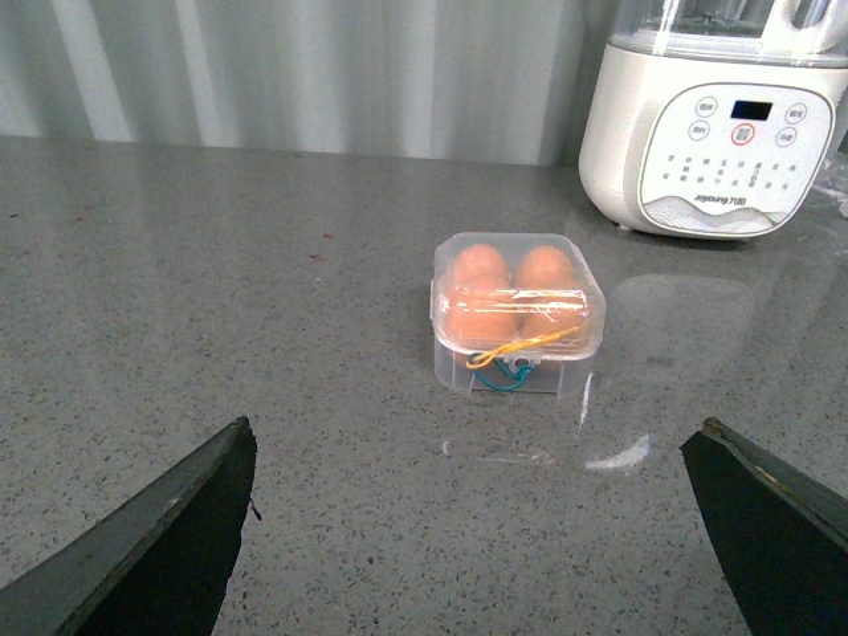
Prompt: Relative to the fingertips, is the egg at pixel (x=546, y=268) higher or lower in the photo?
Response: higher

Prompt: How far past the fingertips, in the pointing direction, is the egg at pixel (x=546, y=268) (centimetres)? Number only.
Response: 22.6

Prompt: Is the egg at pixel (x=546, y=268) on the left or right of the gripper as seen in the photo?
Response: right

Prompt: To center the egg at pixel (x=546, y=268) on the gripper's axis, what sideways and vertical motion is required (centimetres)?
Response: right by 6.9, then down by 6.4

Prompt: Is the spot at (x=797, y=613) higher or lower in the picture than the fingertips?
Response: lower

